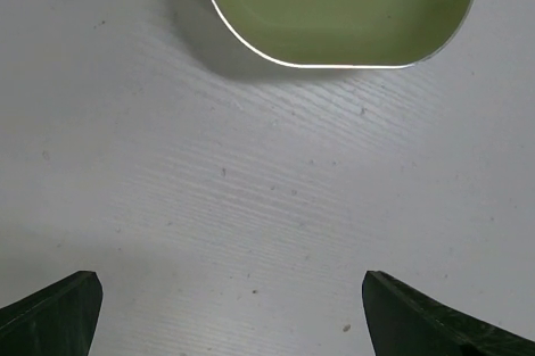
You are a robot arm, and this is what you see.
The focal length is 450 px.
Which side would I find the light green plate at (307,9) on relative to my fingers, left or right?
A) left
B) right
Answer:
B)
